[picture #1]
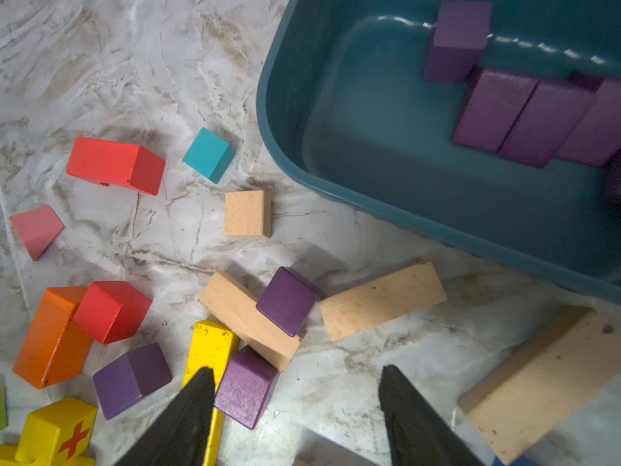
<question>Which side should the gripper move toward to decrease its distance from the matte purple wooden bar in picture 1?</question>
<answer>right</answer>
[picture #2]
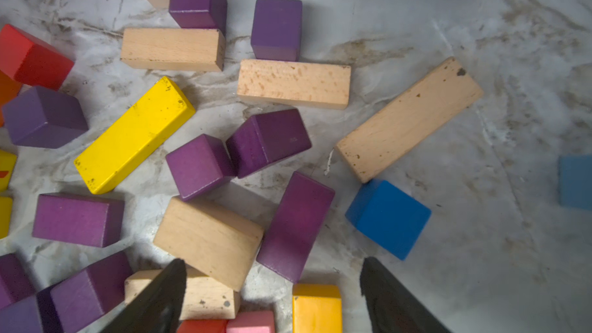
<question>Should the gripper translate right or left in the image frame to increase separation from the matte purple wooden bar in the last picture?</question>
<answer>right</answer>
